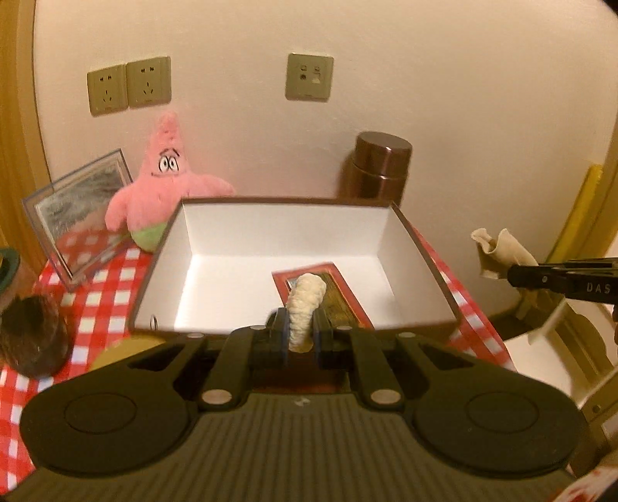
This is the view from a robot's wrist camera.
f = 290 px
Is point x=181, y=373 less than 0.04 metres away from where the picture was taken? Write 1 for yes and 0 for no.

0

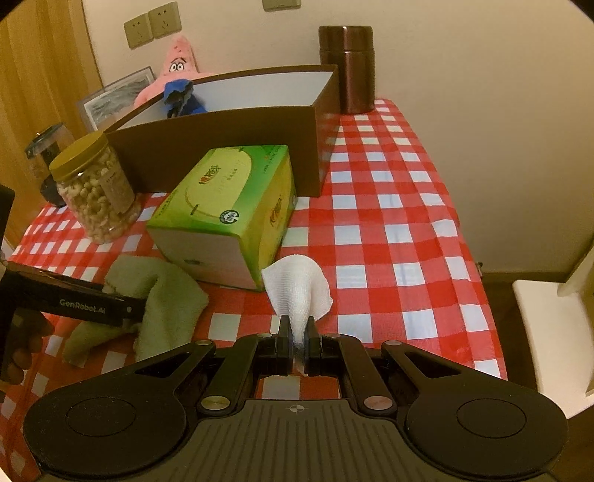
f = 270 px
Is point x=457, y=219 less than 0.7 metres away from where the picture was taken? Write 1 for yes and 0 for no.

1

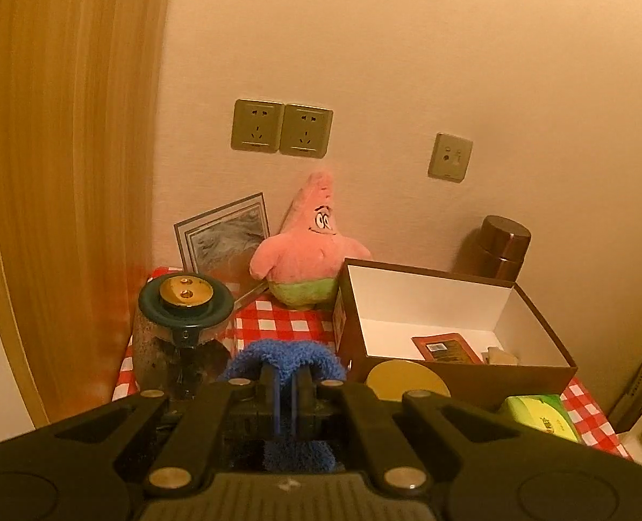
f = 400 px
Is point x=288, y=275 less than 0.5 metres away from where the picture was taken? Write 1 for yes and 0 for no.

0

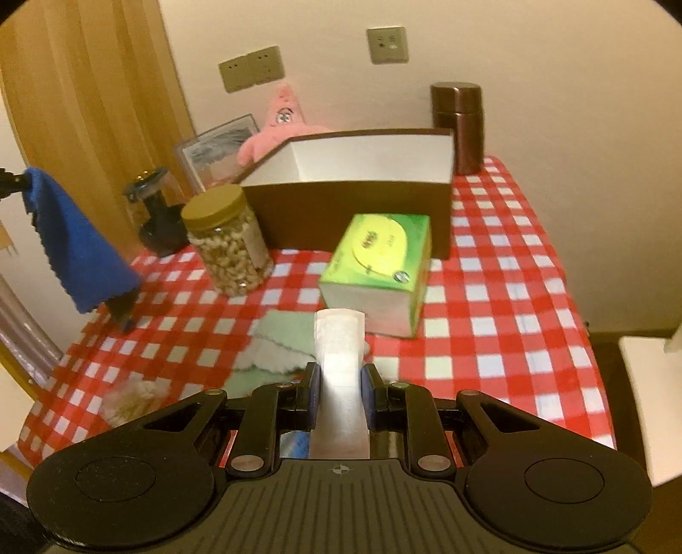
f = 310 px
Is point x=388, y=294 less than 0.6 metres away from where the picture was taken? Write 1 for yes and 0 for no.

1

